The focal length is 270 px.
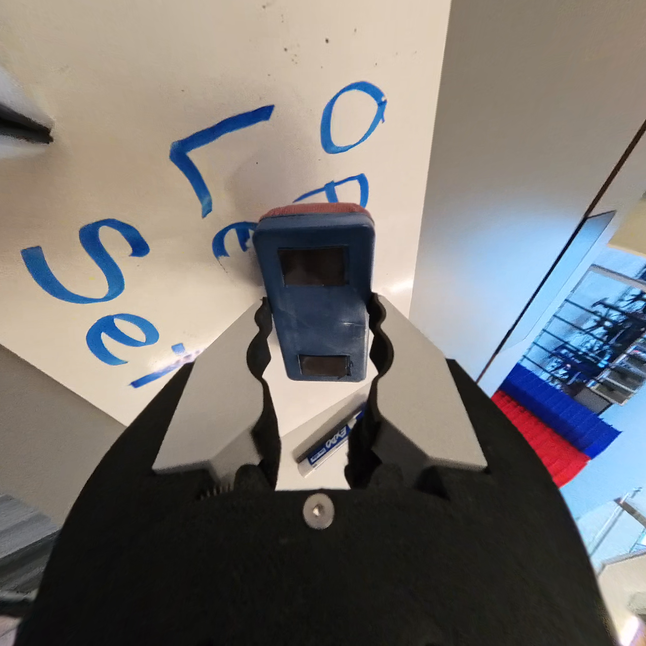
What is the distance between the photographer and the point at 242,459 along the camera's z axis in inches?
2.68

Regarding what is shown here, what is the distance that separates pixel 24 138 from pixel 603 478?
567.4cm

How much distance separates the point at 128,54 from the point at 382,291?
0.18 m

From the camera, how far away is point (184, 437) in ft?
0.22

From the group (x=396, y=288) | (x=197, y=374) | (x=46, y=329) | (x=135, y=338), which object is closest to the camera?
(x=197, y=374)

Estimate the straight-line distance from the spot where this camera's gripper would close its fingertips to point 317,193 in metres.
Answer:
0.06

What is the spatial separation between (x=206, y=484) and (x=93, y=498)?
22 mm

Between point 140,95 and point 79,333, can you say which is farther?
point 79,333

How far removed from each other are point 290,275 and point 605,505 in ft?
20.17

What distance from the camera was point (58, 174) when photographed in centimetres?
9.1

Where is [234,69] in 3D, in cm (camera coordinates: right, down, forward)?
(-3.2, -9.2, 9.9)

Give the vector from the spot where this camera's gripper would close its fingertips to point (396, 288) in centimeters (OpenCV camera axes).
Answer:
(6.4, -1.6, 7.5)

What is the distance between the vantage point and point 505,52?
0.15 metres

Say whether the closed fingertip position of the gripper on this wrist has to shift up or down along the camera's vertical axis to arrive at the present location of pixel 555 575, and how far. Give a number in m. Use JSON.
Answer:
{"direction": "down", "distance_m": 0.056}

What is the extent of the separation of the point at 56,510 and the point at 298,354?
0.19m

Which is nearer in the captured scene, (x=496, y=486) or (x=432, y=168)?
(x=496, y=486)

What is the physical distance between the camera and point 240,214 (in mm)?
129

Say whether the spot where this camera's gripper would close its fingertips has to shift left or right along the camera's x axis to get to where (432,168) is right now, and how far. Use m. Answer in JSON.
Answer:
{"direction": "right", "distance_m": 0.071}

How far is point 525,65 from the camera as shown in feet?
0.54

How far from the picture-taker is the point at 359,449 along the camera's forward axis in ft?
1.07

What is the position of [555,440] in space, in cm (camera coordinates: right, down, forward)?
(285.9, 144.9, 333.1)

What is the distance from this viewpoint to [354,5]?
106 millimetres

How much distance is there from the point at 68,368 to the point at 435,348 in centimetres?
16.6

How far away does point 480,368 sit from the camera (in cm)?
51.3

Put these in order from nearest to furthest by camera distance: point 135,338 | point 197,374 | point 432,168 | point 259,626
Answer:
point 259,626 < point 197,374 < point 135,338 < point 432,168

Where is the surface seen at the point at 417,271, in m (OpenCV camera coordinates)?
(0.080, -0.043, 0.228)

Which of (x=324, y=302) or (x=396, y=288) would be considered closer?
(x=324, y=302)
